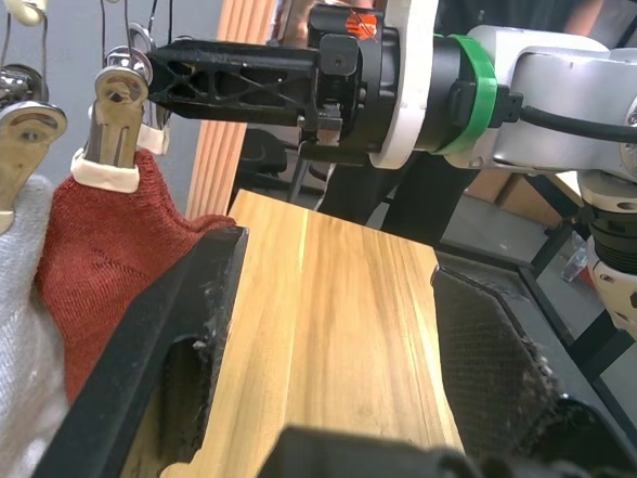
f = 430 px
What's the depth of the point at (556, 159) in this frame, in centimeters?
18.1 centimeters
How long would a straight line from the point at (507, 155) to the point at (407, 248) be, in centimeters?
36.1 centimeters
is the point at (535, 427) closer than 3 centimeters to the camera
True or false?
False
